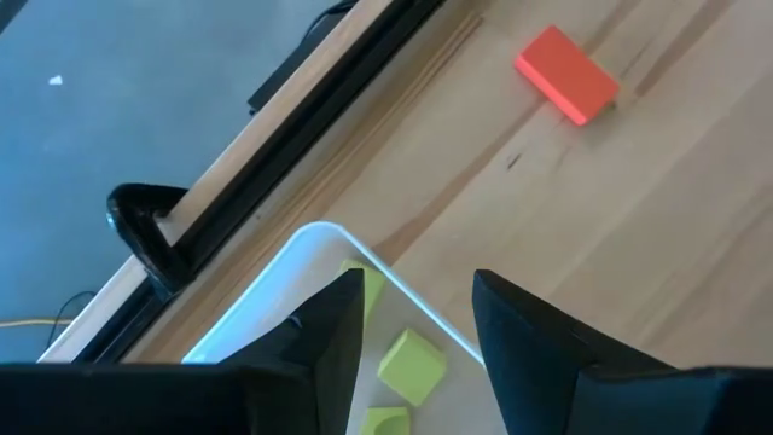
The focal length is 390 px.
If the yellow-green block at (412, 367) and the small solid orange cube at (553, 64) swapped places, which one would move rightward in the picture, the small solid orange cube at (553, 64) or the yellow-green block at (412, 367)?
the yellow-green block

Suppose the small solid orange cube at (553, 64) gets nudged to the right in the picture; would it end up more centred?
no

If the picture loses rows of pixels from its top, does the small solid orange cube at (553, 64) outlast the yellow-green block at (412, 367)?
no

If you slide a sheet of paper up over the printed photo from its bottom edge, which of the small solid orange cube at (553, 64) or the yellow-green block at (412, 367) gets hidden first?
the yellow-green block

